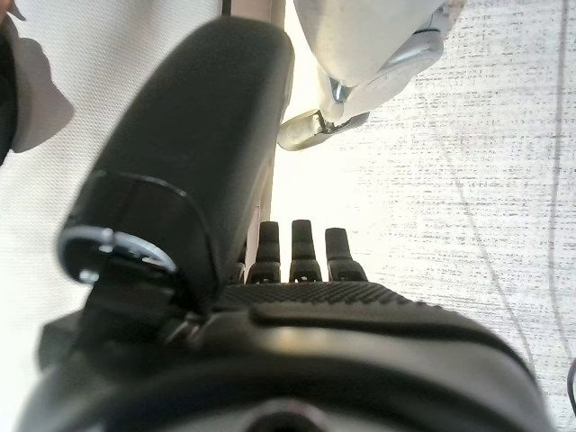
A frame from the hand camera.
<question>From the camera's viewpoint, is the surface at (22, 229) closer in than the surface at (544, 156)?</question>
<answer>Yes.</answer>
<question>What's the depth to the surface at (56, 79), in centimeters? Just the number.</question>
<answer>26.2</answer>
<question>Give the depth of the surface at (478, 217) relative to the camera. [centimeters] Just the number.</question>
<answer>57.6</answer>
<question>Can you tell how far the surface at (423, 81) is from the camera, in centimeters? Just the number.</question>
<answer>55.3</answer>
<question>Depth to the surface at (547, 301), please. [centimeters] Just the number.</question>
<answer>56.9</answer>
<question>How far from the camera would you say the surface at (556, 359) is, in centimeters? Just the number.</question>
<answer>58.6</answer>
